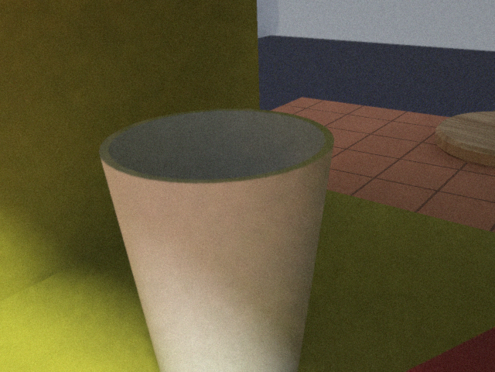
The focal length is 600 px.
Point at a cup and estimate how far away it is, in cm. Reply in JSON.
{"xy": [221, 233], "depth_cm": 17.7}
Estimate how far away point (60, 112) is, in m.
0.288
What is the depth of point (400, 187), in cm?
40.7
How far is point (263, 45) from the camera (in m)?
5.119
